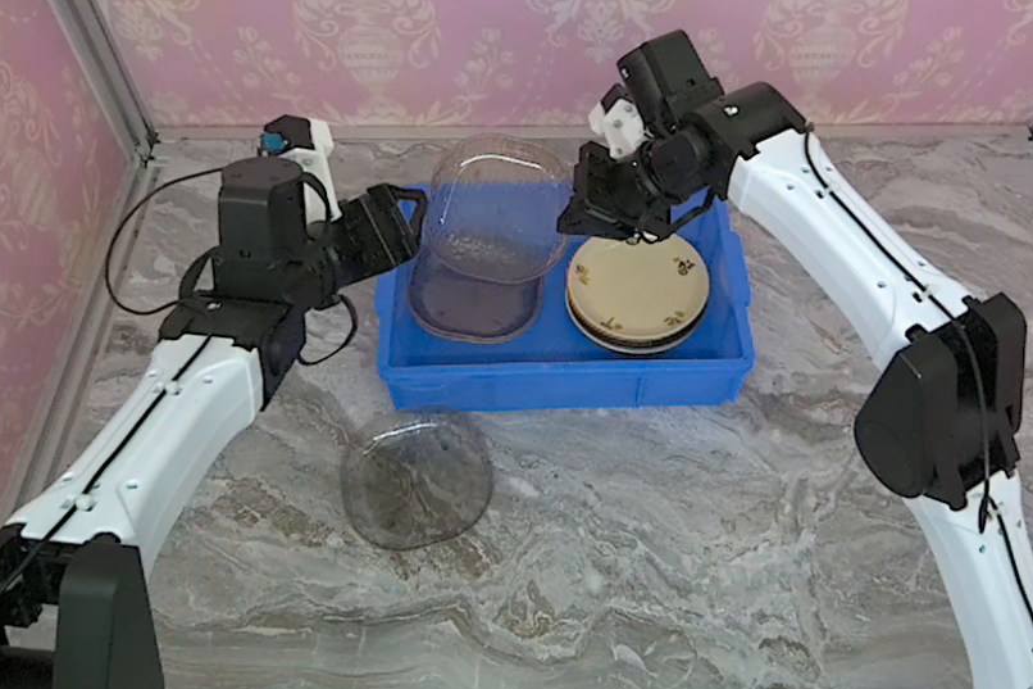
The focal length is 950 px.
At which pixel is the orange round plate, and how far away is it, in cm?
(592, 335), 100.2 cm
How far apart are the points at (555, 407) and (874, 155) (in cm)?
54.6
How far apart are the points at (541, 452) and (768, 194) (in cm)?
41.1
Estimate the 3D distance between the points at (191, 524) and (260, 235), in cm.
40.4
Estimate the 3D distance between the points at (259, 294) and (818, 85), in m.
0.800
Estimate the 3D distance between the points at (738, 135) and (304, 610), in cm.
57.3
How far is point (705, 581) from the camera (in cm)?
87.4
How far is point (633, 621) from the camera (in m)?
0.852
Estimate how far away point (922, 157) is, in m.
1.219
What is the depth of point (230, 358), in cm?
59.8
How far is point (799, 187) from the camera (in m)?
0.660
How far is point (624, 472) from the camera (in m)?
0.940
